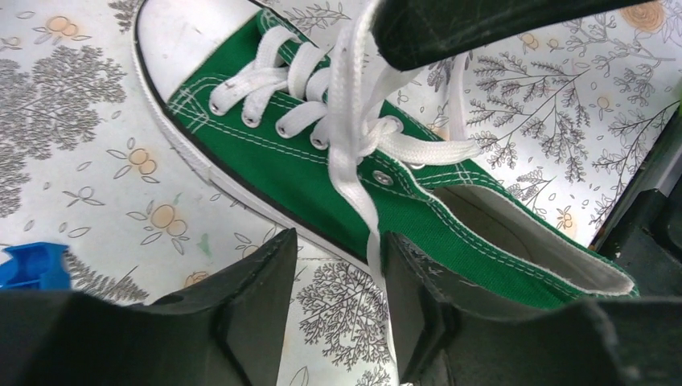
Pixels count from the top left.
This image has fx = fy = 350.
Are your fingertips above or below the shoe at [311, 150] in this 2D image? below
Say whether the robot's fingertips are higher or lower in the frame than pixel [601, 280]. higher
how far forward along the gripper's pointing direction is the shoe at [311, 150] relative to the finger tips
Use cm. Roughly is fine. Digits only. 4
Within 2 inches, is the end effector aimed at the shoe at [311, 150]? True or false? true
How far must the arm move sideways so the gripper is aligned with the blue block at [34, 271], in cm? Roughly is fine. 14 to the left
